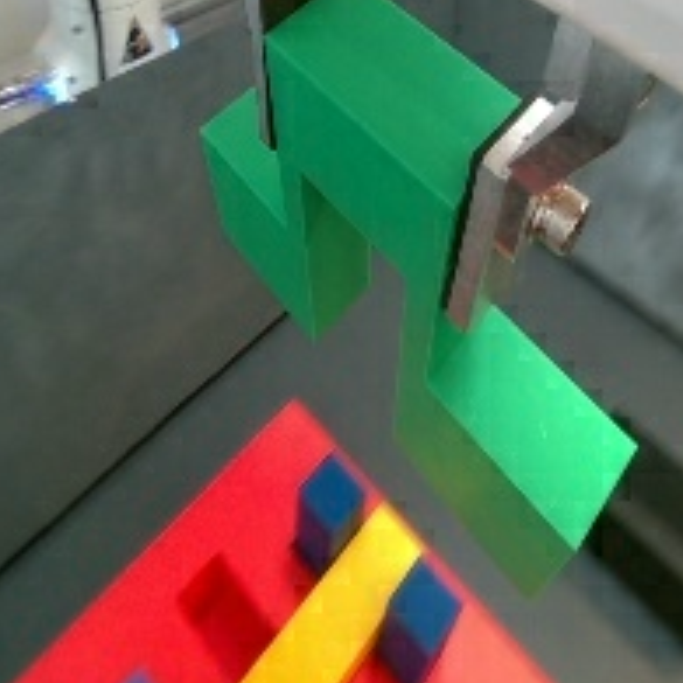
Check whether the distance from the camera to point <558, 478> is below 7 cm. no
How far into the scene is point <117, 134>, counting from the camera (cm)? 43.7 cm
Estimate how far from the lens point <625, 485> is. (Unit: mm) 461 mm
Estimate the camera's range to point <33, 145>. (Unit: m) 0.403 m
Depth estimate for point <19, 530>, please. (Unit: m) 0.397 m
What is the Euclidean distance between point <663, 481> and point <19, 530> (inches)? 19.6 in
